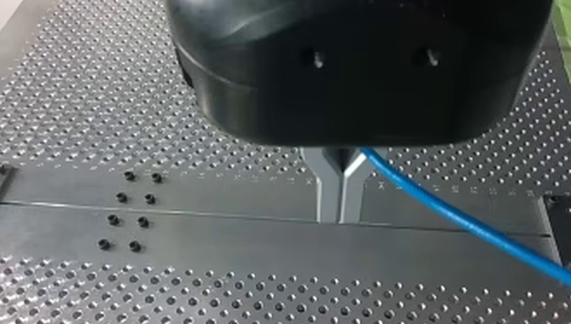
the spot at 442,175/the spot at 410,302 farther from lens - the spot at 442,175
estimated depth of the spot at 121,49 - 74.6 centimetres
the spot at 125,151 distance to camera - 61.3 centimetres
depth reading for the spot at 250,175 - 58.6 centimetres
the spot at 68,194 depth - 56.9 centimetres
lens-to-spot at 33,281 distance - 49.6 centimetres
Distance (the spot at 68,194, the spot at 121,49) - 26.0 centimetres
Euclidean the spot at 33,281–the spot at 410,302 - 35.4 centimetres
